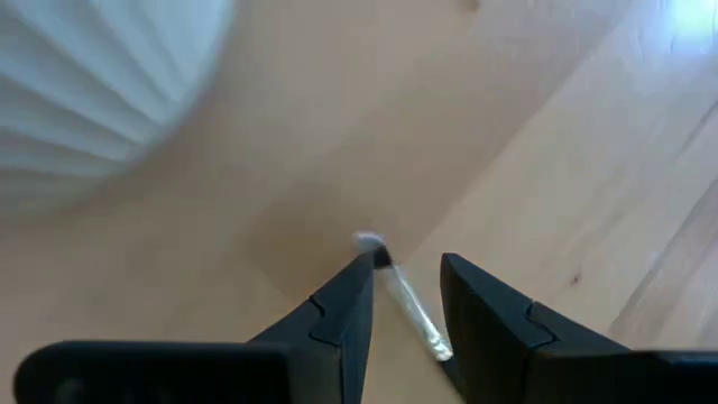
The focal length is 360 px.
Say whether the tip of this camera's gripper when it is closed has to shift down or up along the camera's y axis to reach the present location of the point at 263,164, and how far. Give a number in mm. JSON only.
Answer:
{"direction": "up", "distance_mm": 33}

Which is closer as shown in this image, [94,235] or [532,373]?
[532,373]

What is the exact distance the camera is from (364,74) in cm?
12.9

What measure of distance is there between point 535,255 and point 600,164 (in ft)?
0.176

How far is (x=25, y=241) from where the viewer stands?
0.101 m

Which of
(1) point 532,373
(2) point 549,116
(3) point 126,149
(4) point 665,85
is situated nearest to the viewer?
(1) point 532,373

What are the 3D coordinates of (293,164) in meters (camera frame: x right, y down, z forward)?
(-0.023, -0.014, 0.123)

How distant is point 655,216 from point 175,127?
0.214 metres

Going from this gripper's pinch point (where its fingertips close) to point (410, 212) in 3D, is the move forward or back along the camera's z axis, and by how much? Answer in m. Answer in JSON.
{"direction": "forward", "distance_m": 0.027}

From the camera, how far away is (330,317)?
6.9cm

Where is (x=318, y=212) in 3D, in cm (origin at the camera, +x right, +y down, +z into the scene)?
(-1.5, 0.3, 12.7)

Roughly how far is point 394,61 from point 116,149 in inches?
3.73

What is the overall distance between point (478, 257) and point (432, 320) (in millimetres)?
31

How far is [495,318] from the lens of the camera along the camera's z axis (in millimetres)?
70

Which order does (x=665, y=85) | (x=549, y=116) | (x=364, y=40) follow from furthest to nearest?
(x=665, y=85)
(x=549, y=116)
(x=364, y=40)

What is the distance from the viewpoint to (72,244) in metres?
0.104

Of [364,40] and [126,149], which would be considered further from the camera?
[364,40]

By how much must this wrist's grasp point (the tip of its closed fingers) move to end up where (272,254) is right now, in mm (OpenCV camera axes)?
(-41, -3, 13)

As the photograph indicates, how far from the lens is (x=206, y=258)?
0.116m

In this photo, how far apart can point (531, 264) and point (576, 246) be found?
2.6 cm

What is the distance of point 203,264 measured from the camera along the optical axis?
4.56 inches

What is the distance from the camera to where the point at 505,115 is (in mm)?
147

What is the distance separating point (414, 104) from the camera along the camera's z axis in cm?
13.7

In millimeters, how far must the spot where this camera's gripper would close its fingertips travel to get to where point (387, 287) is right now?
28

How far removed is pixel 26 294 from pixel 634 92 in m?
0.244

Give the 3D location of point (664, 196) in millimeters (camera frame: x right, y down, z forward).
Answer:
(149, -4, 178)

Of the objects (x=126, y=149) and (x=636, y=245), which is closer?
(x=126, y=149)
